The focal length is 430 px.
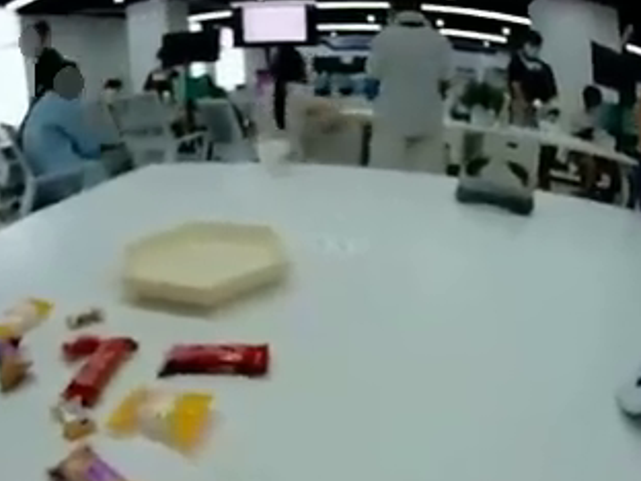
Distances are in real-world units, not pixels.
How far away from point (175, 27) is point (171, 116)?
3.791m

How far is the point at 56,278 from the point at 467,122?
305.1 cm

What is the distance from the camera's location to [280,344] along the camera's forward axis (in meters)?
0.389

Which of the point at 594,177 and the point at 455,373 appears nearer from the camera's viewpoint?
the point at 455,373

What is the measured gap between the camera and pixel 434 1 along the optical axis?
18.630ft

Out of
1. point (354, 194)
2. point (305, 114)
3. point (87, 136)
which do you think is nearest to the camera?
point (354, 194)

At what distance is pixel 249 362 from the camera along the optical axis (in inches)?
13.55

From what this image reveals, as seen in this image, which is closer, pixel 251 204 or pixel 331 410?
pixel 331 410

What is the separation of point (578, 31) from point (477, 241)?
551.2cm

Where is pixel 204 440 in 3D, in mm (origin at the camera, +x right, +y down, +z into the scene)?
(-79, 138, 271)

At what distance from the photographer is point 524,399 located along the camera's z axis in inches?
12.56

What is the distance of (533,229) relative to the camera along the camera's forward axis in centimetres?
74.2

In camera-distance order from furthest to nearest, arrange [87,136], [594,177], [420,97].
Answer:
[594,177], [420,97], [87,136]

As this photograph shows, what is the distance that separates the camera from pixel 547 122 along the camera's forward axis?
3.424m

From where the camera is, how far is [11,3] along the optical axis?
384.1 centimetres

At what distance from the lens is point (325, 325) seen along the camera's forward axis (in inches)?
16.60

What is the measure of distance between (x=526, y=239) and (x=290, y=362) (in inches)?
20.14

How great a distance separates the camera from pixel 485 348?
1.279ft

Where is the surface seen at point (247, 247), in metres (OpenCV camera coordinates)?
(-0.098, 0.009, 0.586)

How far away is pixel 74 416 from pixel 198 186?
0.776 m

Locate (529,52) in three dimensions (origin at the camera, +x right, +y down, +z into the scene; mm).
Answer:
(1996, -1823, 3510)

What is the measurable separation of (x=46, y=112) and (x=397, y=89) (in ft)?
6.035

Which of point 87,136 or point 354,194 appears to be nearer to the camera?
point 354,194
